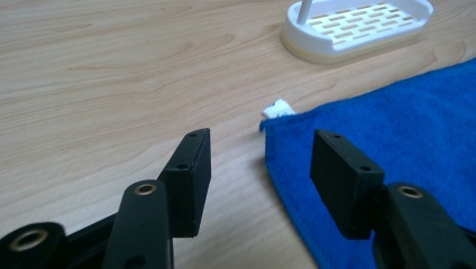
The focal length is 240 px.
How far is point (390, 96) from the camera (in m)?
0.196
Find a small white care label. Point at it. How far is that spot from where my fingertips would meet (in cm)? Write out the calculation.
Where the fingertips would meet: at (259, 150), depth ≈ 11.4 cm
Small white care label: at (280, 109), depth ≈ 18.0 cm
Ahead = object depth − fingertip depth = 18.0 − 11.4 = 6.6 cm
Right of the fingertips ≈ 2.1 cm
Down from the fingertips ≈ -2.6 cm
Straight-line distance = √(ahead² + right² + down²) = √(6.6² + 2.1² + (-2.6)²) = 7.4 cm
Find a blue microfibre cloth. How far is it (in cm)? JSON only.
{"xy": [406, 122], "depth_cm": 18.1}
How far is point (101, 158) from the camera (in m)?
0.147
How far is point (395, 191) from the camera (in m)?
0.066
